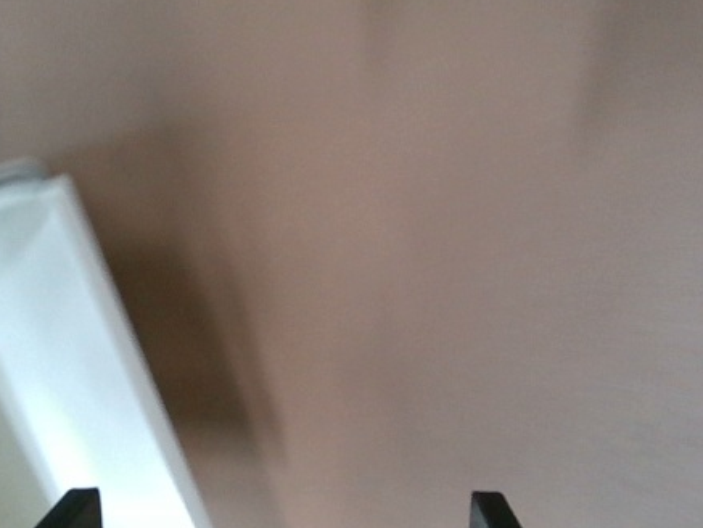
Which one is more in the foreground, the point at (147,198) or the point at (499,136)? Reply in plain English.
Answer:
The point at (499,136) is the nearer one.
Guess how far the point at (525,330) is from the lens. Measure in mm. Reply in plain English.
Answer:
I'd estimate 294 mm.
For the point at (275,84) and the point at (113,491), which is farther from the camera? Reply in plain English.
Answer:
The point at (113,491).
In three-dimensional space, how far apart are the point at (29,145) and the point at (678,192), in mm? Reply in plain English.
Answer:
It's about 398 mm.
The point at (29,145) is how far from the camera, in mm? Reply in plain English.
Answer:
I'd estimate 427 mm.
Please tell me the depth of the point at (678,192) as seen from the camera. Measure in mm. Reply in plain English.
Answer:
243 mm from the camera.
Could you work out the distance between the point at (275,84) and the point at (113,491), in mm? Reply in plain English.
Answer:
approx 269 mm
